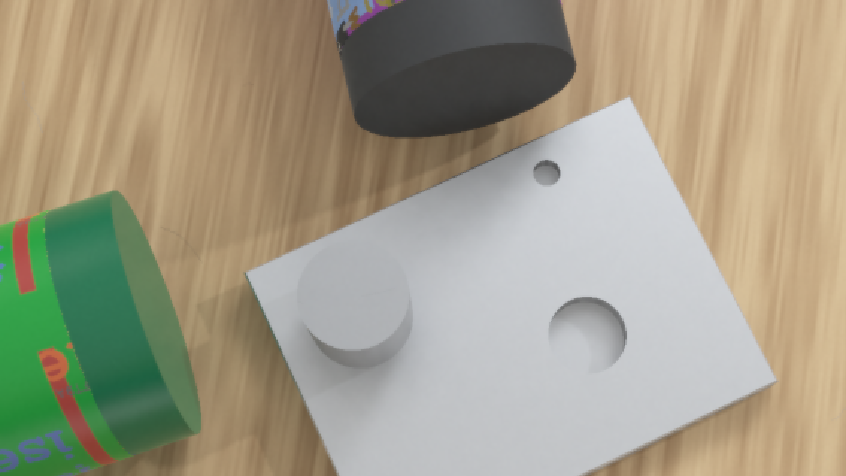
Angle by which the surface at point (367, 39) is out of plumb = 41 degrees
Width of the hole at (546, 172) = 0.7 cm
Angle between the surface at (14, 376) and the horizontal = 23 degrees
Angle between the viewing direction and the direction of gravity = 15 degrees
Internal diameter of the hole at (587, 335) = 1.9 cm
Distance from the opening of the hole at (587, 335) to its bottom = 0.6 cm
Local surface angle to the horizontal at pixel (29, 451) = 57 degrees
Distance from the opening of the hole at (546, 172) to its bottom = 0.4 cm
